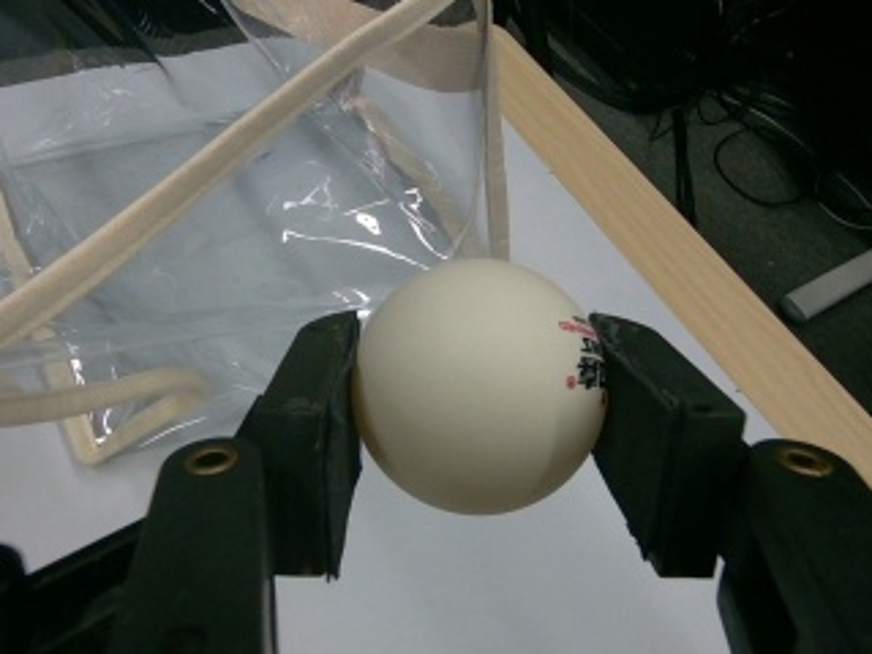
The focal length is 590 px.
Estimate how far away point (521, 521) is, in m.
0.302
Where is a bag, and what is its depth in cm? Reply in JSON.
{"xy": [211, 175], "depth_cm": 15.8}
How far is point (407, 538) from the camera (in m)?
0.288
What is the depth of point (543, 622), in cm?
27.9
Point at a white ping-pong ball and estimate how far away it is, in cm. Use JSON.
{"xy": [478, 393], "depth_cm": 8.2}
